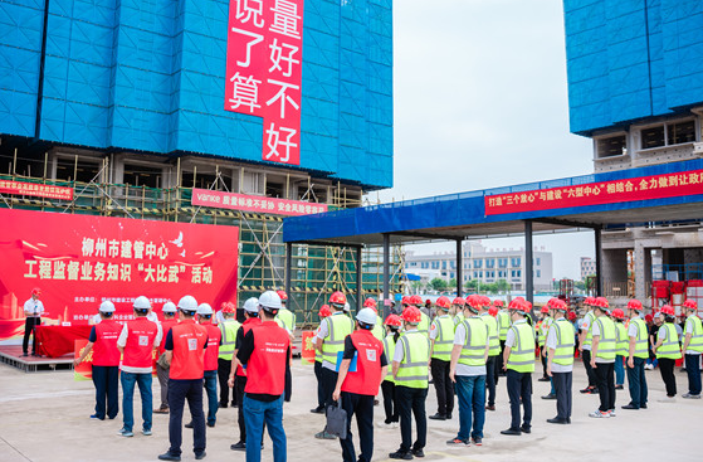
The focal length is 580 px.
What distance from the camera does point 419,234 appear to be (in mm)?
25536

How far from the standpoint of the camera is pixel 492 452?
8.30 metres

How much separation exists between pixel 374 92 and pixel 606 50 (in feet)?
65.6

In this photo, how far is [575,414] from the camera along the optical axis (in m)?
11.3

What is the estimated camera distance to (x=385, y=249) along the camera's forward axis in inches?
981

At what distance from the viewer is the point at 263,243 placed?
115ft

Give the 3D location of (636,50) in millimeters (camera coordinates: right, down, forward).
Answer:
(22527, -14205, 46018)

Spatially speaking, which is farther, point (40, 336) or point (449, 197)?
point (449, 197)

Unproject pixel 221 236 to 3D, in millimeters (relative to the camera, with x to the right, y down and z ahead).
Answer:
(-5755, 222, 25671)

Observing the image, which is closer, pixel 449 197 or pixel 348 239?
pixel 449 197

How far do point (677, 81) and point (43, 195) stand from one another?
42.9 meters

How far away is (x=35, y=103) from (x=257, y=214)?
13.5 metres

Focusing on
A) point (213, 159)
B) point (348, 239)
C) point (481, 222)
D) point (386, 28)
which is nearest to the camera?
point (481, 222)

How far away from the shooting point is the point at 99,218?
2233cm

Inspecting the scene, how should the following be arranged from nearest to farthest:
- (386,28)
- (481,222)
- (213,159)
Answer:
(481,222)
(213,159)
(386,28)

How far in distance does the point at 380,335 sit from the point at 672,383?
23.7 feet

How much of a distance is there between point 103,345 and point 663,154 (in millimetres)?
46713

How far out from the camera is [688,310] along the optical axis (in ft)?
47.7

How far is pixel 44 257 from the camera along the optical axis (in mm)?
20848

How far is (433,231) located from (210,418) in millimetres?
16431

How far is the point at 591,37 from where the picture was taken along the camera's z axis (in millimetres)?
49312

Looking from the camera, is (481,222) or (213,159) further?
(213,159)

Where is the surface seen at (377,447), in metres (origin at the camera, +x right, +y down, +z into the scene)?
(0.38, 3.16, 8.56)
